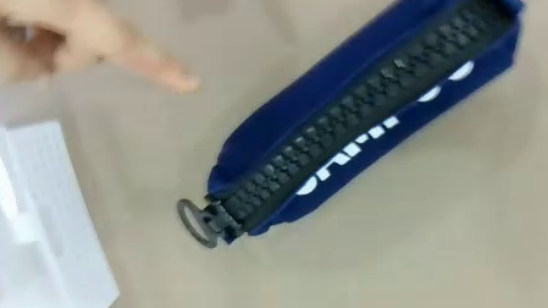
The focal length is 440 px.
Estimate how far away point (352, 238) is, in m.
0.34
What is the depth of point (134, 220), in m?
0.39
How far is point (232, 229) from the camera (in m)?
0.27
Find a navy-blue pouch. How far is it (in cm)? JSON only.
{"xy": [447, 37], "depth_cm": 18.5}
